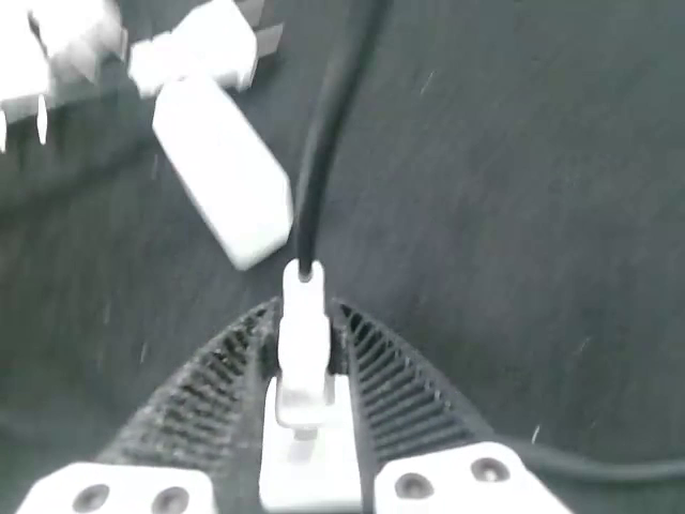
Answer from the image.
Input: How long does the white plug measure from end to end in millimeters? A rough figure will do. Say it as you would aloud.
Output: thirty-six millimetres
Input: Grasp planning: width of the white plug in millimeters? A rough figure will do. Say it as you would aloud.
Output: thirteen millimetres
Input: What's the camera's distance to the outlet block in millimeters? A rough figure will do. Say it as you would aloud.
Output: one hundred forty-two millimetres
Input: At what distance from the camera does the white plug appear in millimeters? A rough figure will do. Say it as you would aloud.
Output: one hundred nineteen millimetres
